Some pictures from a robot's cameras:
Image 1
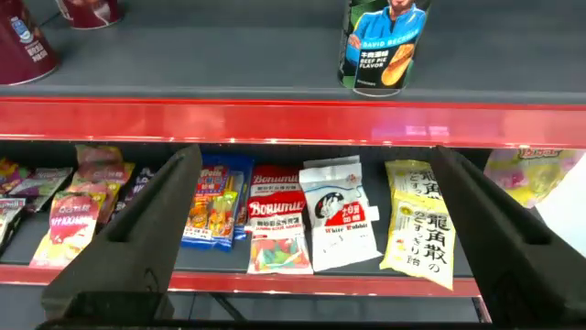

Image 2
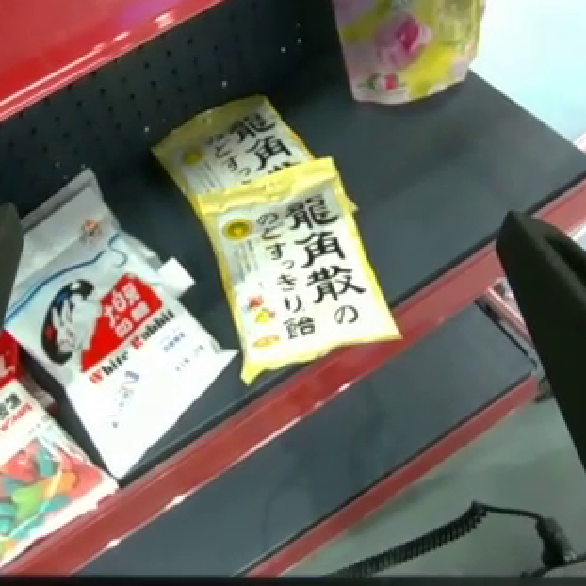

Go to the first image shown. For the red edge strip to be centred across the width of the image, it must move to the right.
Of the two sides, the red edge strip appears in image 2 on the left.
